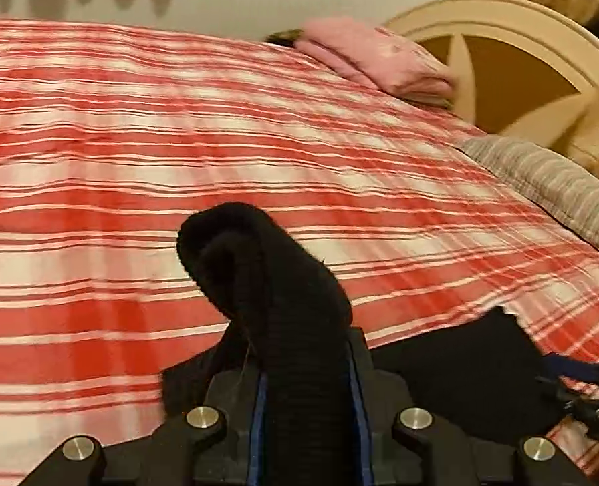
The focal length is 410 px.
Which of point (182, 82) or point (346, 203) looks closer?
point (346, 203)

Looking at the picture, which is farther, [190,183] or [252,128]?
[252,128]

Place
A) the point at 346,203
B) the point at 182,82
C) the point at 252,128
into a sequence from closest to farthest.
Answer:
the point at 346,203 → the point at 252,128 → the point at 182,82

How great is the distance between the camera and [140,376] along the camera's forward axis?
0.27 metres

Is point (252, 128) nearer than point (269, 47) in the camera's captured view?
Yes

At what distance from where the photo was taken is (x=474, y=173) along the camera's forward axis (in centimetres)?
91.0

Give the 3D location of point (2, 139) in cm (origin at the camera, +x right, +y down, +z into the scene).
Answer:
(-39.7, -13.5, 43.2)

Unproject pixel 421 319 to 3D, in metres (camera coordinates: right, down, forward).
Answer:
(0.129, 0.081, 0.418)

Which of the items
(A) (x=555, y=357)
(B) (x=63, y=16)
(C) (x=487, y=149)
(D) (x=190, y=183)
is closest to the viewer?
(A) (x=555, y=357)

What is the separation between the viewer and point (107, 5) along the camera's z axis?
1761mm

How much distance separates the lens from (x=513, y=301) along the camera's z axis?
0.47 m

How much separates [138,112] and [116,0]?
172.3 cm

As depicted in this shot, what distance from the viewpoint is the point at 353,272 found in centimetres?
45.1

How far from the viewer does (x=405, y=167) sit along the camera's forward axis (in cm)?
79.8

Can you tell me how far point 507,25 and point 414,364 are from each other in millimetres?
1437

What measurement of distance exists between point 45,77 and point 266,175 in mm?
502

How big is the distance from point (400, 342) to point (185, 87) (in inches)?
27.30

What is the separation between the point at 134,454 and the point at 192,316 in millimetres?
269

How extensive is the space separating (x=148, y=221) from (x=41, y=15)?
2.07 meters

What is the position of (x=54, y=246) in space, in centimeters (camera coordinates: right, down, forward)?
(-22.7, 0.4, 33.3)

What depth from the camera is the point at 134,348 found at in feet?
0.94

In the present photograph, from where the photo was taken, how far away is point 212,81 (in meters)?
0.88

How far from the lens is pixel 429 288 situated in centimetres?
46.9
